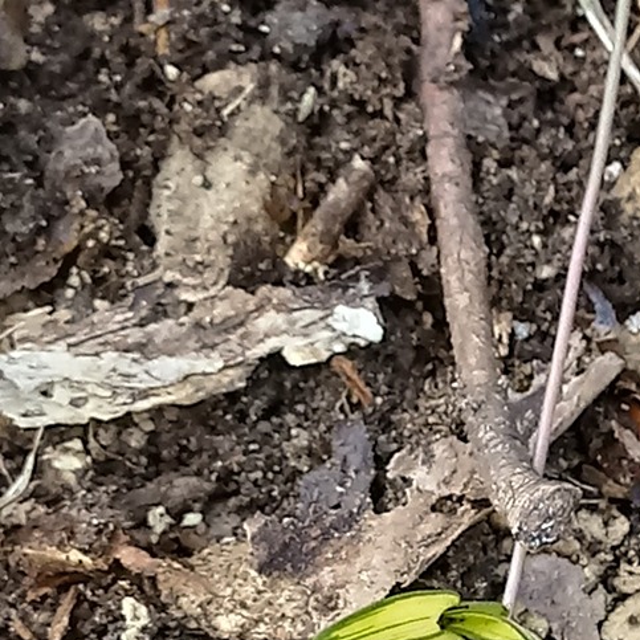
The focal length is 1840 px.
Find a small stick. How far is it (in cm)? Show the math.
Position in the image: (331, 217)
Opposite edges: (300, 268), (367, 162)
Size in the image = sqrt((367 - 300)**2 + (268 - 162)**2) = 125 px
Physical size ~ 1.5 cm
Depth = focal length * physical size / size in the image = 1840 * 1.5 / 125 = 22.1 cm
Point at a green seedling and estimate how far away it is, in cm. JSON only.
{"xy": [420, 632], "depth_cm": 21.8}
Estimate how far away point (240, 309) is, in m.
0.220
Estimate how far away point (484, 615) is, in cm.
21.7
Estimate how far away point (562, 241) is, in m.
0.227
